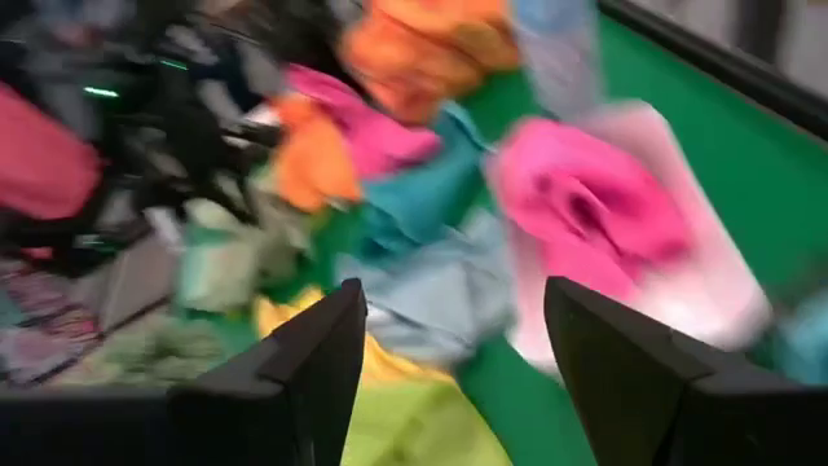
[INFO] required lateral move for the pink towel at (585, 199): Right
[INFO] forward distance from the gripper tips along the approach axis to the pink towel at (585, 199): 19.9 centimeters
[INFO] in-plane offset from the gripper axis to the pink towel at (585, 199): Right 11.5 centimeters; down 3.1 centimeters
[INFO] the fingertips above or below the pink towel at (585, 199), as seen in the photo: Below
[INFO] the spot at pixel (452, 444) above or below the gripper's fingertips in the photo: Below
